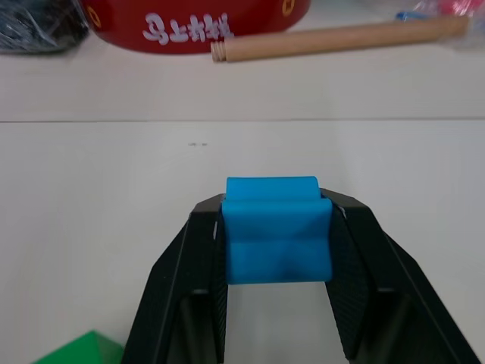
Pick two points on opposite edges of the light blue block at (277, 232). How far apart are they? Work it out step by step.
Physical size: about 3.0 cm
Edges: (276, 177), (278, 282)
Apparent size = sqrt((278 - 276)^2 + (282 - 177)^2) = 105 px
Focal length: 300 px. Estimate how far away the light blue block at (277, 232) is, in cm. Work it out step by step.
Distance = focal length * physical size / apparent size = 300 * 3.0 / 105 = 8.6 cm
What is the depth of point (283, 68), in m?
0.22
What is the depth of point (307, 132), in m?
0.18
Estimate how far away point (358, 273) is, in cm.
6.2
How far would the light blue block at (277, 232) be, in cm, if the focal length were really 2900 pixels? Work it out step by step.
Distance = focal length * physical size / apparent size = 2900 * 3.0 / 105 = 82.9 cm
